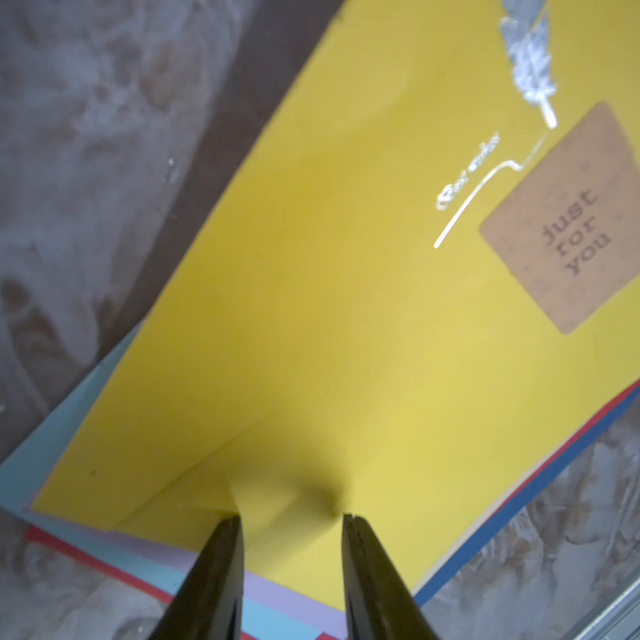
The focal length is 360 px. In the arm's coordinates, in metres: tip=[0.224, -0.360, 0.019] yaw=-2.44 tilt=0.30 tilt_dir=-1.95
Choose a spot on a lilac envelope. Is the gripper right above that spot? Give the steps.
Lilac envelope: pixel (286, 596)
Where the gripper would land: (293, 534)
Error right in the image ≈ -0.001 m
Error up in the image ≈ -0.023 m
Image right, in the arm's axes = (cos(yaw), sin(yaw)) = (cos(-2.44), sin(-2.44)) = (-0.764, -0.645)
Image up, in the arm's axes = (-sin(yaw), cos(yaw)) = (0.645, -0.764)
Move = error right × image right + error up × image up = -0.001 × (-0.764, -0.645) + (-0.023) × (0.645, -0.764) = (-0.014, 0.018) m
Target = tip + move = (0.224, -0.360) + (-0.014, 0.018) = (0.210, -0.342) m
Length of the move = √((-0.014)² + 0.018²) = 0.023 m
Lined up (within 0.02 m)? 0.023 ≥ 0.02, so no
